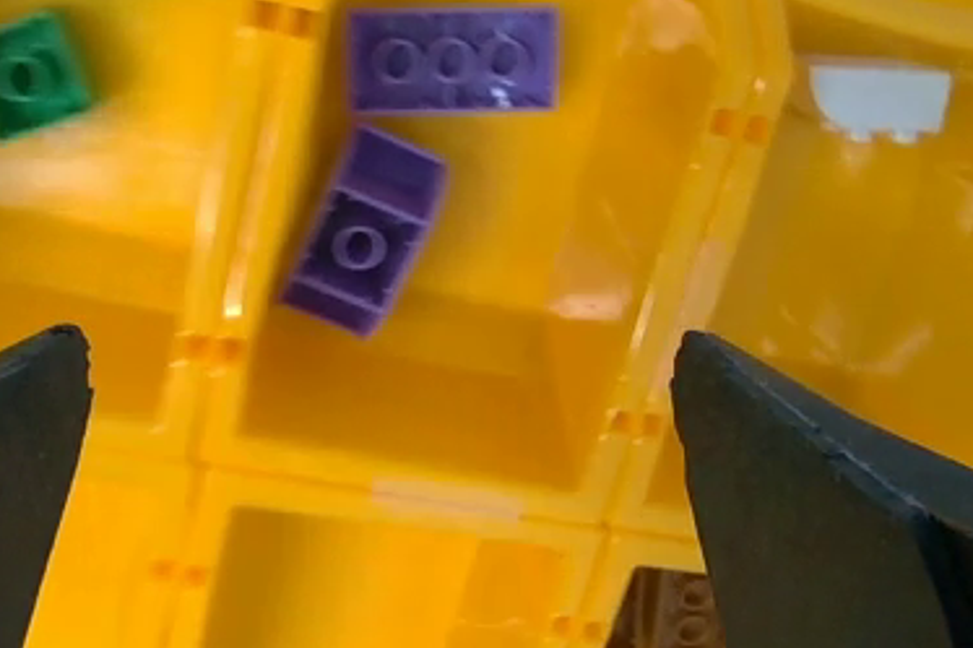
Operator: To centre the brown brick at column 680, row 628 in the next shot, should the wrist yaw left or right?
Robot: right
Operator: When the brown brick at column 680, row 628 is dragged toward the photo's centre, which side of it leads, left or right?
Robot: left
